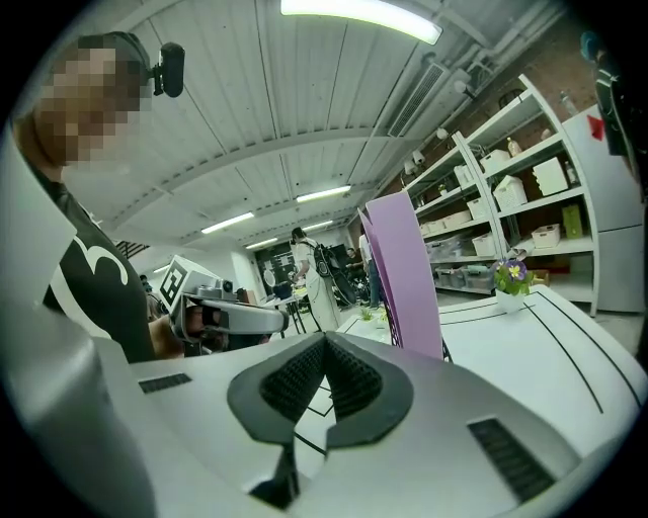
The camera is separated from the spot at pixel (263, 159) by 7 feet.
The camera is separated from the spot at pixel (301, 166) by 9 feet.
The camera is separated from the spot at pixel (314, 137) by 6 feet.
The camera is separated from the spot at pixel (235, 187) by 8 feet.
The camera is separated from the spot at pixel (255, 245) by 18 feet.
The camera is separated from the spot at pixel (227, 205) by 10 feet.
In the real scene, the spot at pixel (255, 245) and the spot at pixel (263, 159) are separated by 12 feet, point to point.
